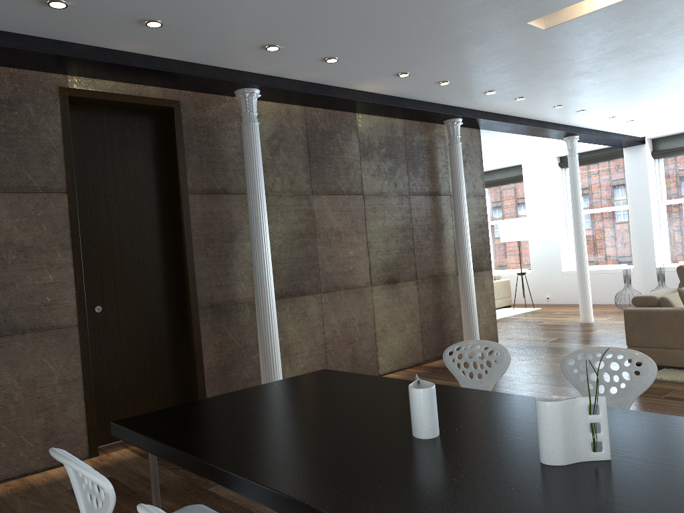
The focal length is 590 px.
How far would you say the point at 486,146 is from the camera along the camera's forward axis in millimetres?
10031

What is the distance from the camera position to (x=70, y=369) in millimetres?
4398

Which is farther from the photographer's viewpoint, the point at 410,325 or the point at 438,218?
the point at 438,218

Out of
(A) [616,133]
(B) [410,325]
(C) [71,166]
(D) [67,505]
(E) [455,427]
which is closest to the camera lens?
(E) [455,427]

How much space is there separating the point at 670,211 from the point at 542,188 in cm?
241

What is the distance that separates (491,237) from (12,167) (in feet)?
35.9

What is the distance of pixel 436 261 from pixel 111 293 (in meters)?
3.87

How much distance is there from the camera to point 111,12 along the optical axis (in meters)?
3.70

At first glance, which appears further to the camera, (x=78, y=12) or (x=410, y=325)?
(x=410, y=325)

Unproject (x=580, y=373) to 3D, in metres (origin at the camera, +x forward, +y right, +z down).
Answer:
(2.72, 1.10, 0.54)

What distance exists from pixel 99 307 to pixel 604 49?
491 centimetres

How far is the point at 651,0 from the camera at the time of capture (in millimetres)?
4264

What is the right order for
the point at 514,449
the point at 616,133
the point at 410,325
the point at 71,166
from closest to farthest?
the point at 514,449 < the point at 71,166 < the point at 410,325 < the point at 616,133

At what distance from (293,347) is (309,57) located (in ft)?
8.80

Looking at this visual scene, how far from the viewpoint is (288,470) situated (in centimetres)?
176

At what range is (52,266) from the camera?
4.36 m

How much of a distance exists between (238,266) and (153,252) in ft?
2.46

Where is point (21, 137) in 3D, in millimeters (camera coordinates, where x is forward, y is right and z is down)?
(4268, -2313, -859)

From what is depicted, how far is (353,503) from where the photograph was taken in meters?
1.48

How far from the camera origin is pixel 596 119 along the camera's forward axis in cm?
848

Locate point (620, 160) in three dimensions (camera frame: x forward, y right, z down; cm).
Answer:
(1129, 532, -183)

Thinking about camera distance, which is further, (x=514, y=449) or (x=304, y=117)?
(x=304, y=117)

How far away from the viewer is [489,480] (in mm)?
1553
